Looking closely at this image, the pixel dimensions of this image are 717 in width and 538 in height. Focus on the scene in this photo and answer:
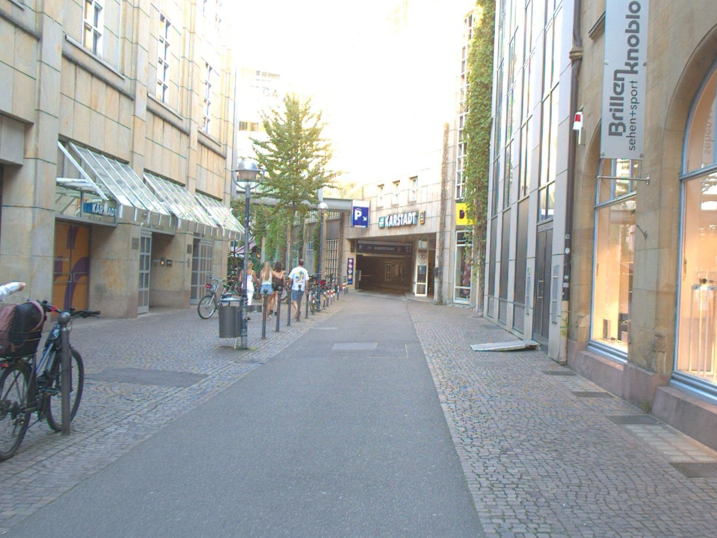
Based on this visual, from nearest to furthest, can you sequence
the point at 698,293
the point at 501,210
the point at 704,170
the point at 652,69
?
1. the point at 704,170
2. the point at 698,293
3. the point at 652,69
4. the point at 501,210

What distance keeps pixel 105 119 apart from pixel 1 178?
13.0ft

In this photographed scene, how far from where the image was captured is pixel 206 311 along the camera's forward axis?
84.1ft

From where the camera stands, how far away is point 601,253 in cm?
1241

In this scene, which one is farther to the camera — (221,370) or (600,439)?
(221,370)

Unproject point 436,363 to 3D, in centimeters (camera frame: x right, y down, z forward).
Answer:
(128, 147, 1266)

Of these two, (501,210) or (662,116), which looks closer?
(662,116)

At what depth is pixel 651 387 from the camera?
8.66 metres

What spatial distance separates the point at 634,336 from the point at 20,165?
11740 mm

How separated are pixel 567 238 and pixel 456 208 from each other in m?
22.6

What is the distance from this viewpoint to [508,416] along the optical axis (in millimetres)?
8166

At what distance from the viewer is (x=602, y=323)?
1242 centimetres

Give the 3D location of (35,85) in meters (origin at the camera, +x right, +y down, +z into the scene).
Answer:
(-6.17, -3.35, 15.21)

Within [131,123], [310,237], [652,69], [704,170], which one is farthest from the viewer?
[310,237]

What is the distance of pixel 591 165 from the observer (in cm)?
1228

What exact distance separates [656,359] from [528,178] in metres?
9.82

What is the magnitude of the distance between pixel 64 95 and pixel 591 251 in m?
11.1

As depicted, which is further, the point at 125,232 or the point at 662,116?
the point at 125,232

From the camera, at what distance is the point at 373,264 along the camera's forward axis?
60.0 m

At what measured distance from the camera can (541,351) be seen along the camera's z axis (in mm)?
14712

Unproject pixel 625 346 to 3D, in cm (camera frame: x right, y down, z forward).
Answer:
(396, 109, 1143)

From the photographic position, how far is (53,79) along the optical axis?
15745 millimetres

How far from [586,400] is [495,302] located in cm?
1364
